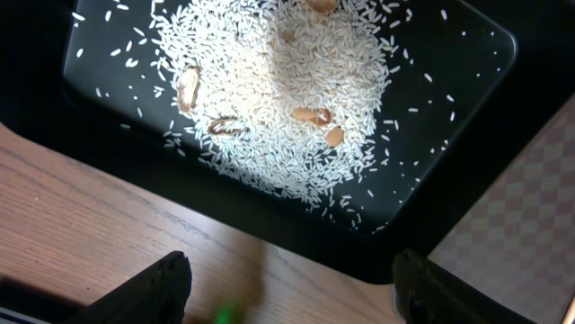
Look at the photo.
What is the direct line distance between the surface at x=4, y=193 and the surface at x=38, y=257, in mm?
63 millimetres
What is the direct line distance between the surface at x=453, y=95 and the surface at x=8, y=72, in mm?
259 millimetres
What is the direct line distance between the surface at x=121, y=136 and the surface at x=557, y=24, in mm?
259 millimetres
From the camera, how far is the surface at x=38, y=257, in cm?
25 centimetres
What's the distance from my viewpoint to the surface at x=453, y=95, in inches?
7 inches
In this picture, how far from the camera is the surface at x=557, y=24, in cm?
15 centimetres
